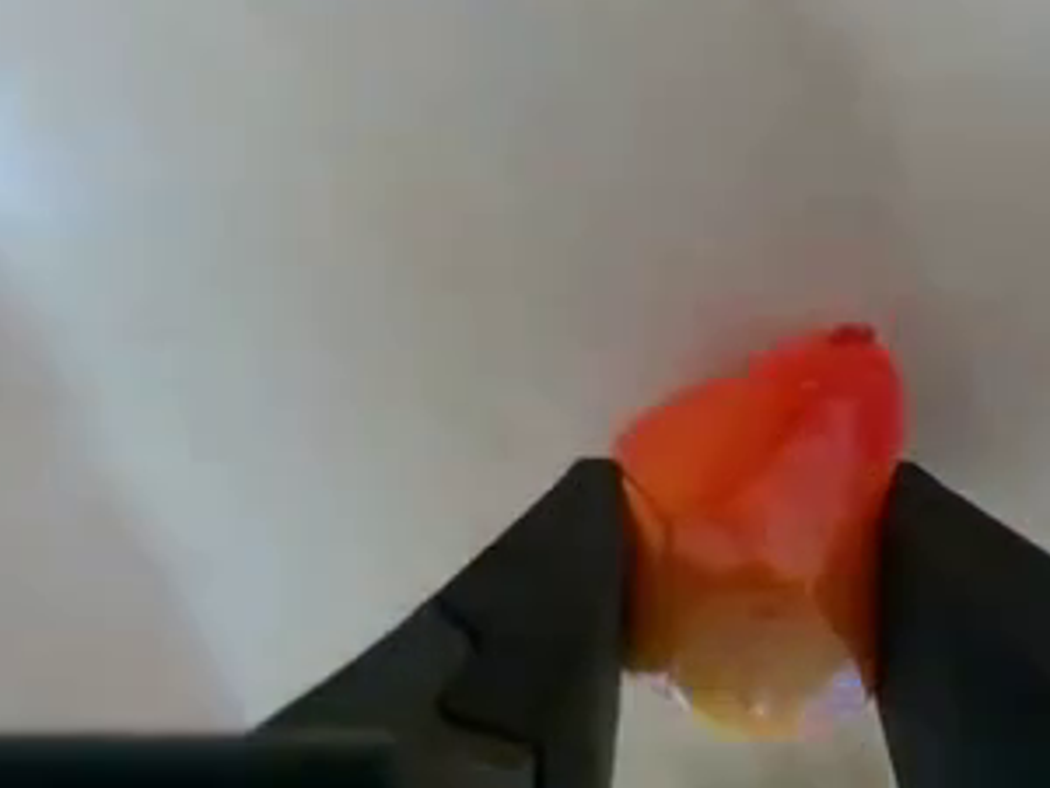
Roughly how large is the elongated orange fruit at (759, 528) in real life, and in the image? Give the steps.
Real size ≈ 3.3 cm
Edges: (759, 355), (759, 733)
Apparent size = 733 - 355 = 378 px
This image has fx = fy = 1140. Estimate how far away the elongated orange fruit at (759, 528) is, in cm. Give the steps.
Depth = focal length * real size / apparent size = 1140 * 3.3 / 378 = 10.0 cm
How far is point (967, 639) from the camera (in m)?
0.076
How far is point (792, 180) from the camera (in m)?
0.106
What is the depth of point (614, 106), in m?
0.106
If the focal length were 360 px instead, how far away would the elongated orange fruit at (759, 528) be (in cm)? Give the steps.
Depth = focal length * real size / apparent size = 360 * 3.3 / 378 = 3.1 cm
